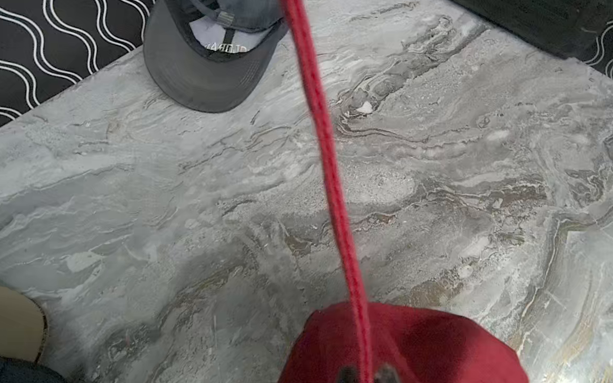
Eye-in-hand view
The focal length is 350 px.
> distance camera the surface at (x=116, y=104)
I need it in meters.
0.507m
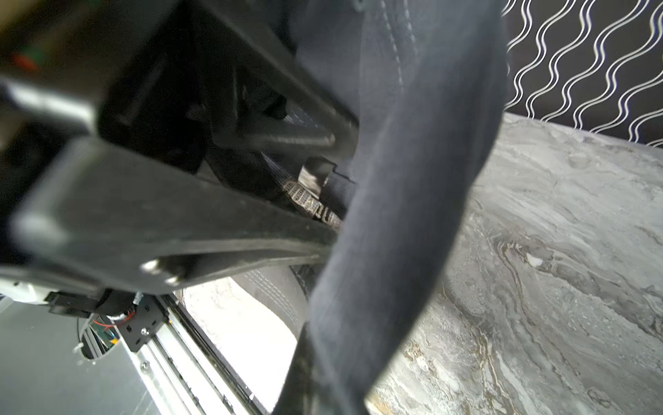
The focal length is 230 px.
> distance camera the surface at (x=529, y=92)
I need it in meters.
0.493m
